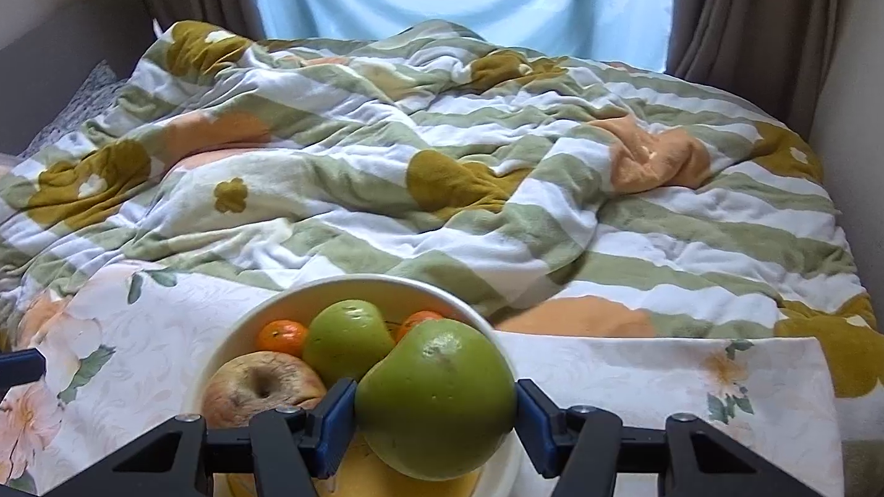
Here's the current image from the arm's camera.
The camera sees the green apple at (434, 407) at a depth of 111 mm.
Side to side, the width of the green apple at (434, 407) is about 44 mm.
